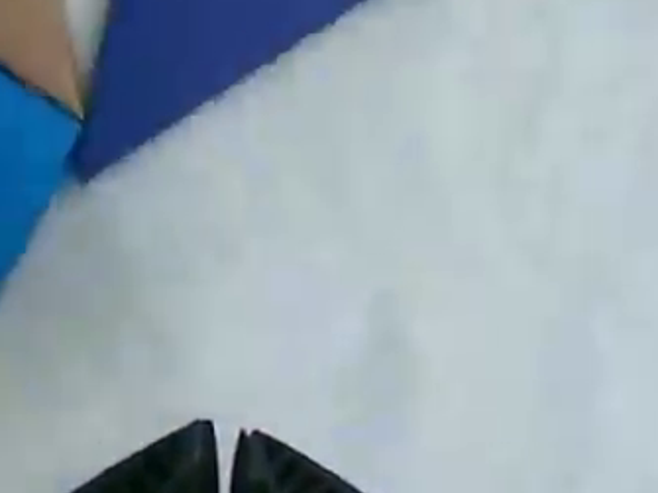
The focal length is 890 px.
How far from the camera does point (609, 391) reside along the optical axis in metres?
0.168

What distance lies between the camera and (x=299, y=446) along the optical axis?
0.539 ft

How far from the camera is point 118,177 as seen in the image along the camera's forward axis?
0.158 m

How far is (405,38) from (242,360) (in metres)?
0.064

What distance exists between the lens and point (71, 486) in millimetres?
163

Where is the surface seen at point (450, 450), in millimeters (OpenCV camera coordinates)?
(23, 38, 167)

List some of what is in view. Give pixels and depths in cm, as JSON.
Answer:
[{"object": "dark blue triangle", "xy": [209, 4], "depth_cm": 15.4}]

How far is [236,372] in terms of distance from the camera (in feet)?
0.530

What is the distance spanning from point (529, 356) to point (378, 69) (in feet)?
0.191

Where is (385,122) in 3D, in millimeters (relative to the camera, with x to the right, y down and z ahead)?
(10, -22, 160)

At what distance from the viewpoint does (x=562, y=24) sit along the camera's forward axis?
0.532 feet

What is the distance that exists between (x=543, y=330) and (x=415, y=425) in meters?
0.029

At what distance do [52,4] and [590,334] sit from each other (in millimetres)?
111

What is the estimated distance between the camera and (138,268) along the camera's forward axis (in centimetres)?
15.9

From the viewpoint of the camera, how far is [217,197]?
15.9 cm
